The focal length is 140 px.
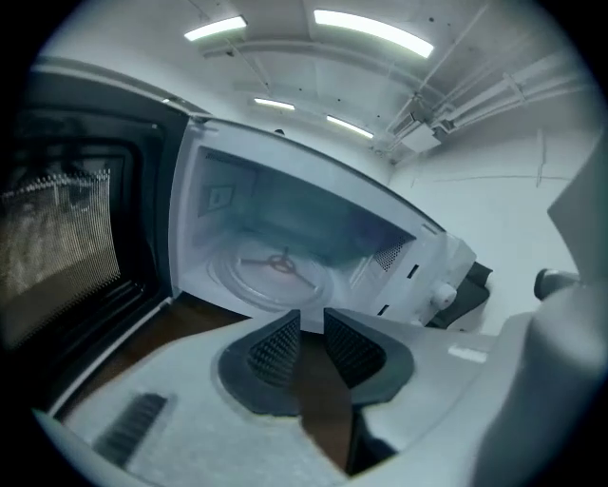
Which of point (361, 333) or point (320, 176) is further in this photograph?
point (320, 176)

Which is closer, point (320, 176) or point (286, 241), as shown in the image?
point (320, 176)

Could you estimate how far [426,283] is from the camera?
0.545ft

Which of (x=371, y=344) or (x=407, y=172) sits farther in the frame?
(x=407, y=172)

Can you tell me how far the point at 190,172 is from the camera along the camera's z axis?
12.1 centimetres

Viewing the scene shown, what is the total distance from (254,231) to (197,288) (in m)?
0.240

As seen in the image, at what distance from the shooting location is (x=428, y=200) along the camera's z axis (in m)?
2.191

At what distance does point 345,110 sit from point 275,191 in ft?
14.480

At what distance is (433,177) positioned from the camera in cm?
217.6

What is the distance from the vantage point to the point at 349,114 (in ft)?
10.183

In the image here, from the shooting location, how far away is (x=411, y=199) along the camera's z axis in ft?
9.074

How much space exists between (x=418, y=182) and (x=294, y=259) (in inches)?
146.23

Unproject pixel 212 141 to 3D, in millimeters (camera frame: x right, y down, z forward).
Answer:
(-97, -101, 112)

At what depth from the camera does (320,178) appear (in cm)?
13.2

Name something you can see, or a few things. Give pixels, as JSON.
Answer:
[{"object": "clear glass turntable plate", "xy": [275, 271]}]

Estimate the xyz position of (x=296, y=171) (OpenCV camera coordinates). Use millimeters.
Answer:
(-11, -67, 129)

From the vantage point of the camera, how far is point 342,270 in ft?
1.123

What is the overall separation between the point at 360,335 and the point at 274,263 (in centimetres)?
26.4
